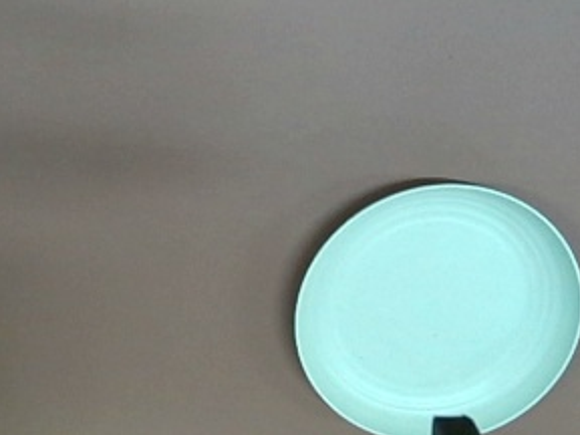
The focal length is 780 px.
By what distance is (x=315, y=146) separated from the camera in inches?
22.85

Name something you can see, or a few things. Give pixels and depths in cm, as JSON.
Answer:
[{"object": "green plate", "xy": [440, 311], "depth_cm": 63.2}]

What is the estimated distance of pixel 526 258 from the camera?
0.62 m

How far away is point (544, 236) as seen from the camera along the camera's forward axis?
1.977 ft

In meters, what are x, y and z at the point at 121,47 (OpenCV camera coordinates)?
(-0.120, -0.122, 0.544)

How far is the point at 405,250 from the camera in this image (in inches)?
24.04

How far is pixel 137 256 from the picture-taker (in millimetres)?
606

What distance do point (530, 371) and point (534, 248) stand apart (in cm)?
10.5

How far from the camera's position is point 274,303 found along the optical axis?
0.63 m

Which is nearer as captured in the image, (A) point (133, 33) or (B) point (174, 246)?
(A) point (133, 33)

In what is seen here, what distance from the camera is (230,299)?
0.62 meters

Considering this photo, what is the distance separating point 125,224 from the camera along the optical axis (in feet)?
1.95

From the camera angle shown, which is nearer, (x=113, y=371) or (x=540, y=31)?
(x=540, y=31)

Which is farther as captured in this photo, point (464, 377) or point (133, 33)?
point (464, 377)

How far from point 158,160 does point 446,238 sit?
0.23 metres

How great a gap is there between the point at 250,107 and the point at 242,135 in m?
0.02

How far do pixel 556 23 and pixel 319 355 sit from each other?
12.17 inches

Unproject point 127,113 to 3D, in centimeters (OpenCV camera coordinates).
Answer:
(-11.9, -7.6, 56.3)
